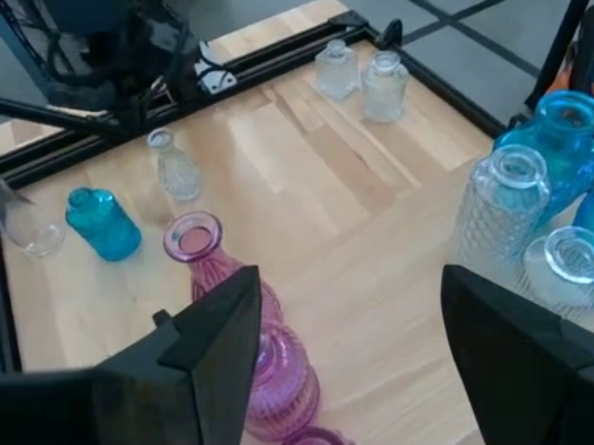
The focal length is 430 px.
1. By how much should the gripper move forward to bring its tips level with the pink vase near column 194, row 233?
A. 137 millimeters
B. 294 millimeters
A
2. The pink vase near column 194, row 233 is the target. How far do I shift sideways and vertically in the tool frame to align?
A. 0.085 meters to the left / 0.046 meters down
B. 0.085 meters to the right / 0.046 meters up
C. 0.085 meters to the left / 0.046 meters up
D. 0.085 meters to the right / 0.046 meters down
A
